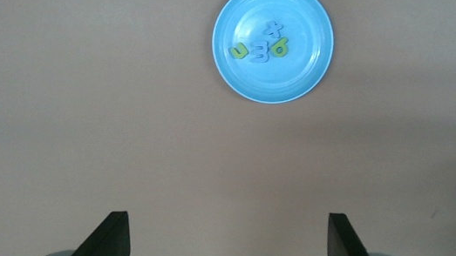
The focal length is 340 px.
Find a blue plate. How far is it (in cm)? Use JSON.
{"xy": [308, 14], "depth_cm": 56.1}
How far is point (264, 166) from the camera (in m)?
0.629
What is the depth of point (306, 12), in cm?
56.0
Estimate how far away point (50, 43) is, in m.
0.590
